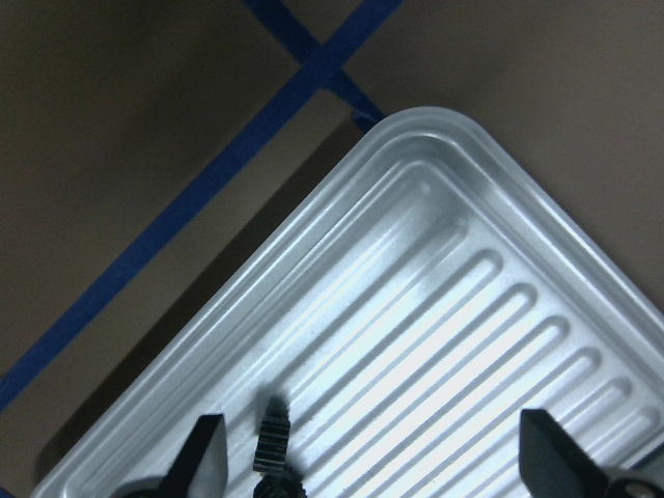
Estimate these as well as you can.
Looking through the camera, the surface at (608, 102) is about 0.172 metres away.
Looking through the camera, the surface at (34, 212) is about 0.187 metres away.
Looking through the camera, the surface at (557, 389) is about 0.199 metres away.
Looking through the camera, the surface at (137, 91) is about 0.175 metres away.
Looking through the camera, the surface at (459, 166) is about 0.176 metres away.
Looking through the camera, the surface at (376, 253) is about 0.186 metres away.
